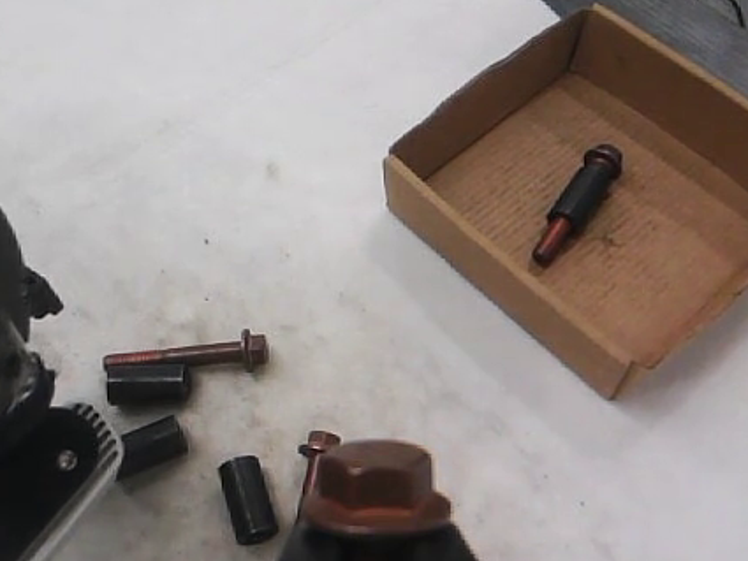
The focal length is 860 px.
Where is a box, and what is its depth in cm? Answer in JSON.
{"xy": [498, 291], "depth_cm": 40.6}
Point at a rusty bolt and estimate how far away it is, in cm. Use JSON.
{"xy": [370, 489], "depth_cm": 10.9}
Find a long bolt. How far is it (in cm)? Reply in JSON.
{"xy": [189, 352], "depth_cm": 39.4}
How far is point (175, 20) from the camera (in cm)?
50.4
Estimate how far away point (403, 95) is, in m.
0.479
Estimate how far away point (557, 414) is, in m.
0.393
